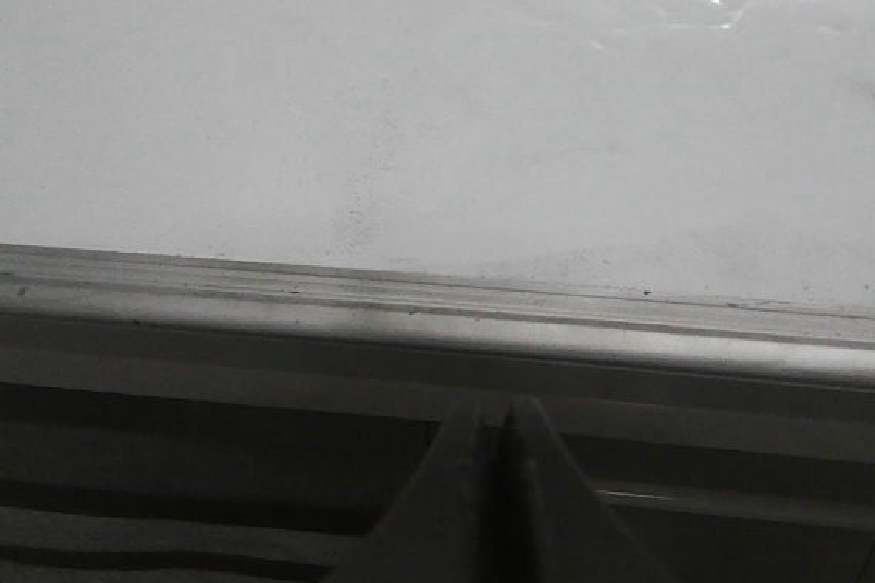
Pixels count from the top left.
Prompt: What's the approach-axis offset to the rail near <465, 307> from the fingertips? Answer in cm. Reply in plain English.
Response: Depth-wise, along the approach, the rail near <465, 307> lies in front of the fingers by 8.6 centimeters.

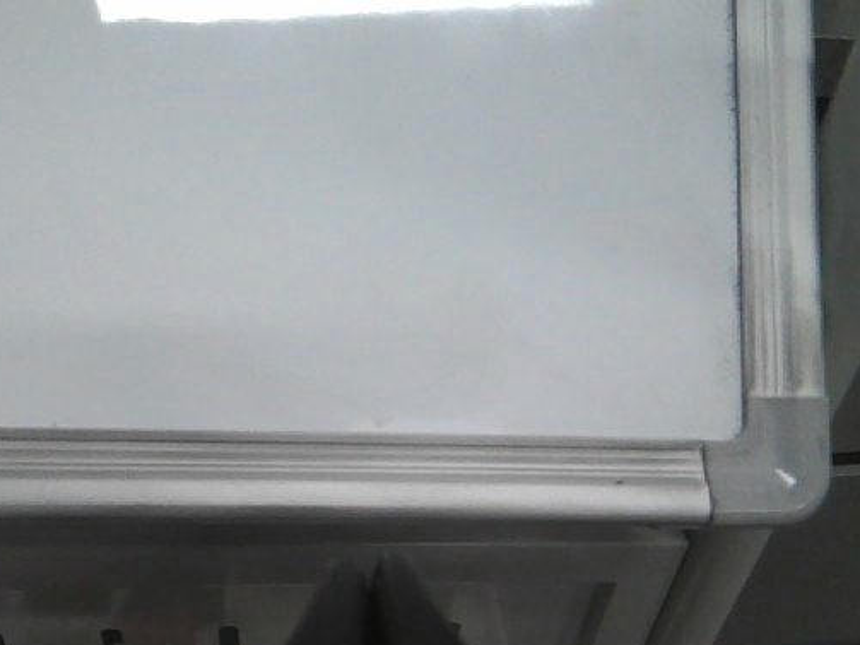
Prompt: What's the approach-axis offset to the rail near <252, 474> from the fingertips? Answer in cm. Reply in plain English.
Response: Depth-wise, along the approach, the rail near <252, 474> lies in front of the fingers by 7.7 centimeters.

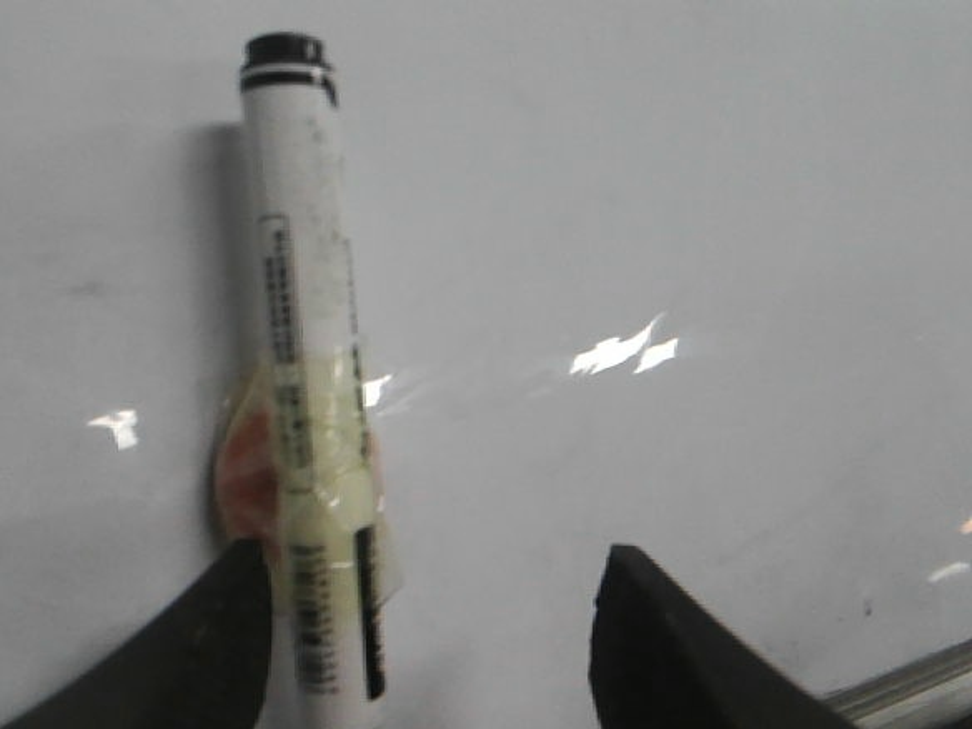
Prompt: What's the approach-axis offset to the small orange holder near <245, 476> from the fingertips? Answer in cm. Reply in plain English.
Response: Depth-wise, along the approach, the small orange holder near <245, 476> lies in front of the fingers by 1.8 centimeters.

